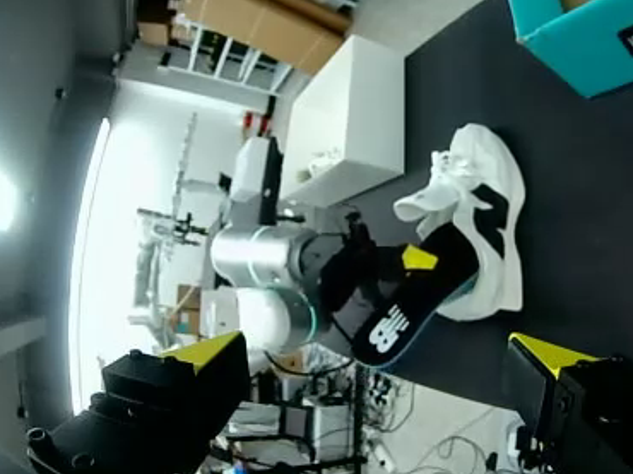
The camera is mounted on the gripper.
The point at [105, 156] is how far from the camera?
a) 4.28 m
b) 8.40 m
a
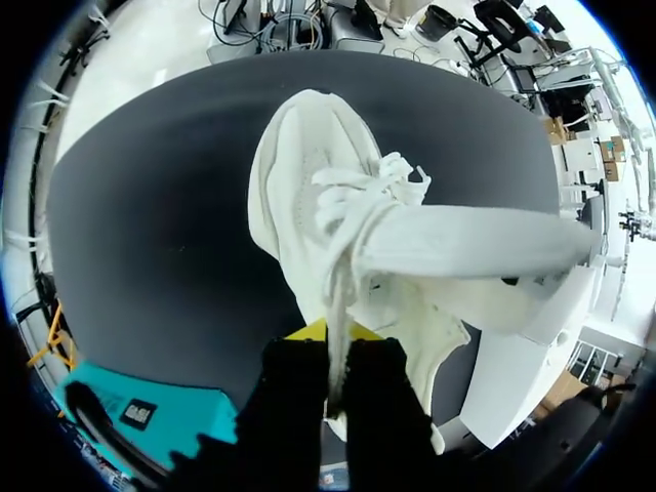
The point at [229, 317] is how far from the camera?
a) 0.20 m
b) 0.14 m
a
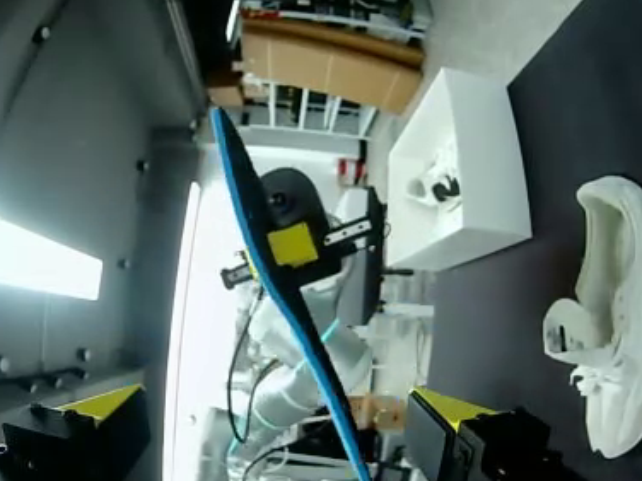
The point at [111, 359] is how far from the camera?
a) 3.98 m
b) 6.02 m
a
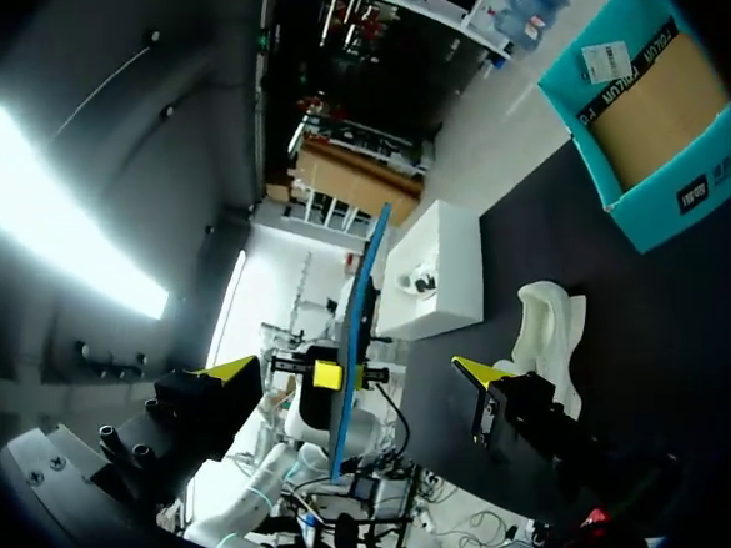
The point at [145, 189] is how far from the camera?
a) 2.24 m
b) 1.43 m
a
